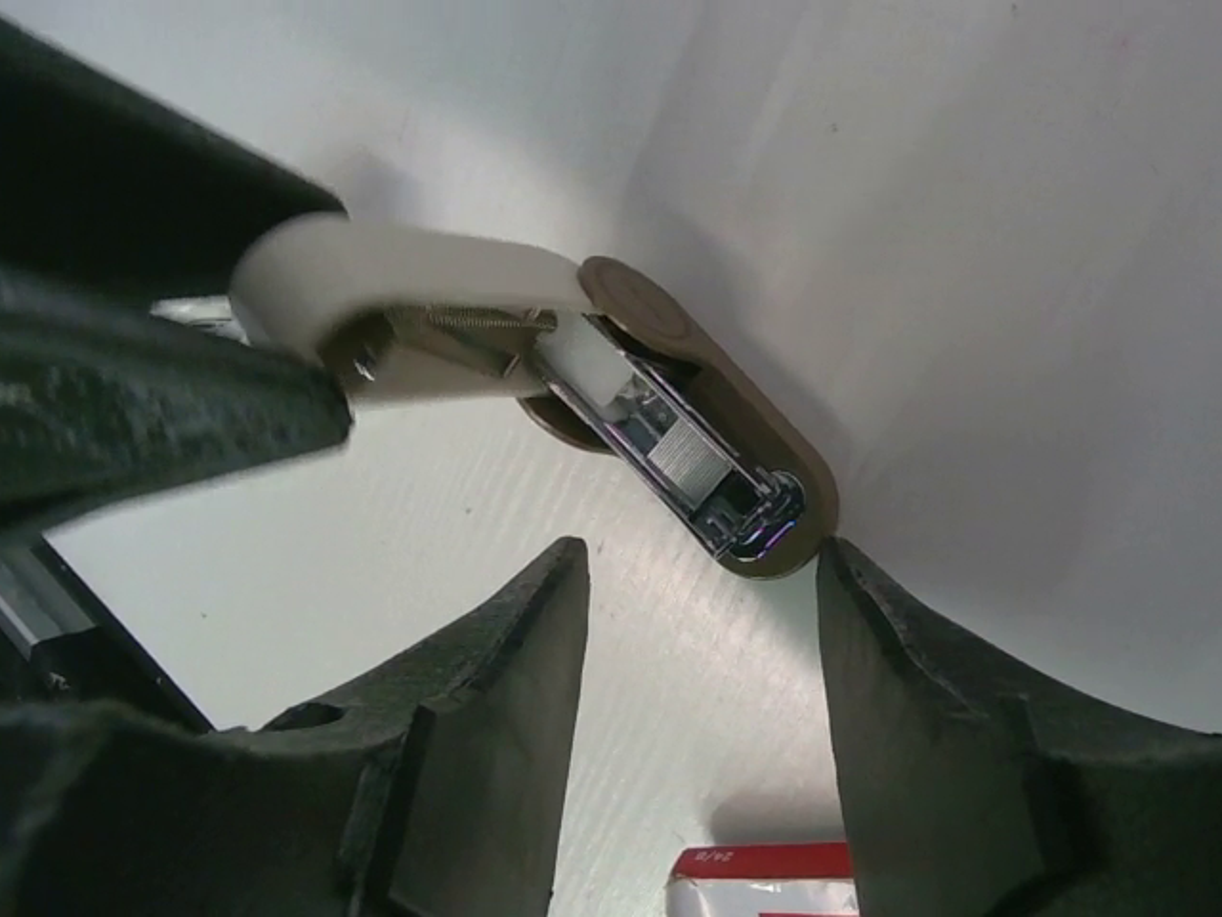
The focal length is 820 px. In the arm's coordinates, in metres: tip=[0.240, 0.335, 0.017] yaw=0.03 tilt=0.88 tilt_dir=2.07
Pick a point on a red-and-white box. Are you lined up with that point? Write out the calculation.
Red-and-white box: at (785, 879)
Spot straight below the gripper: (701, 553)
Error right in the image ≈ 0.018 m
Error up in the image ≈ -0.057 m
Image right, in the arm's axes = (cos(yaw), sin(yaw)) = (cos(0.03), sin(0.03)) = (1.000, 0.030)
Image up, in the arm's axes = (-sin(yaw), cos(yaw)) = (-0.030, 1.000)
Move = error right * image right + error up * image up = 0.018 * (1.000, 0.030) + (-0.057) * (-0.030, 1.000) = (0.020, -0.056) m
New position = tip + move = (0.240, 0.335) + (0.020, -0.056) = (0.260, 0.279) m
Distance to move = sqrt(0.020^2 + (-0.056)^2) = 0.059 m
Lined up (within 0.02 m)? 0.059 >= 0.02, so no
